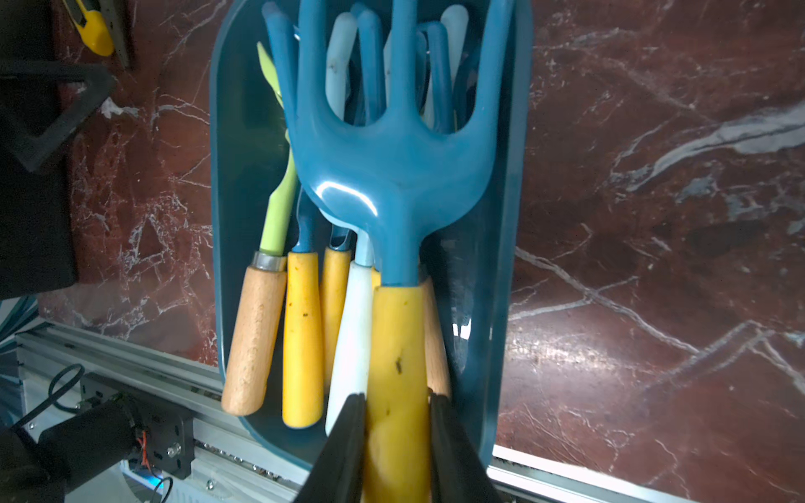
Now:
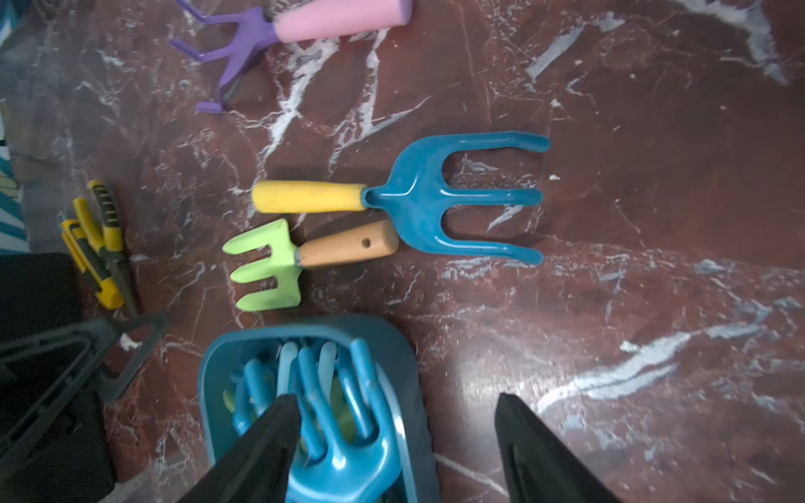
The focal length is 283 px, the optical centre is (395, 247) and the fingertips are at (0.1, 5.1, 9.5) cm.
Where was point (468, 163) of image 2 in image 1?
out of view
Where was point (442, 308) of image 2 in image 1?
[555, 36]
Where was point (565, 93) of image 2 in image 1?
out of view
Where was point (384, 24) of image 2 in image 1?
out of view
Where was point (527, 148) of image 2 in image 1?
out of view
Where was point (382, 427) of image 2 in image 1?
[480, 104]
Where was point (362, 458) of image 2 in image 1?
[436, 144]
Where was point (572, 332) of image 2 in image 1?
[740, 60]
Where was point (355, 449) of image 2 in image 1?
[427, 130]
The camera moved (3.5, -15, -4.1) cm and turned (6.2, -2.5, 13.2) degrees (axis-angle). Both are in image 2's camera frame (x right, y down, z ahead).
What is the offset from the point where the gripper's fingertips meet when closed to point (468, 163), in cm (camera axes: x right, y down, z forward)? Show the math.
In image 1: out of view, so can't triangulate
Depth by eye ≈ 18.9 cm
Right of the camera ≈ 4.9 cm
Down from the camera ≈ -5.2 cm
From the fingertips = (right, down, depth) - fingertips = (4.9, -5.2, 18.9) - (0.1, 5.1, 9.5) = (4.8, -10.3, 9.4) cm
Between the fingers? no
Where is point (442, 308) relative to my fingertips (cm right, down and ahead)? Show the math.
In image 1: (555, 36)
Lens distortion: small
Corrected for the turn = (555, 36) rotated by (-6.2, 2.5, -13.2) degrees = (512, 47)
Shift in y = 47 - 308 = -261 px
Pixels from centre = 47 - 247 = -200 px
Depth = (focal length × move down - pixels from centre × move ahead) / shift = (283 × (-15) - (-200) × (-4.1)) / (-261) = (-4245 - 820) / (-261) = -5065 / (-261) = 19.4 cm
Right of the camera ≈ 3.3 cm
Down from the camera ≈ 3.9 cm
From the fingertips = (right, down, depth) - fingertips = (3.3, 3.9, 19.4) - (0.1, 5.1, 9.5) = (3.2, -1.2, 9.9) cm
Between the fingers? no
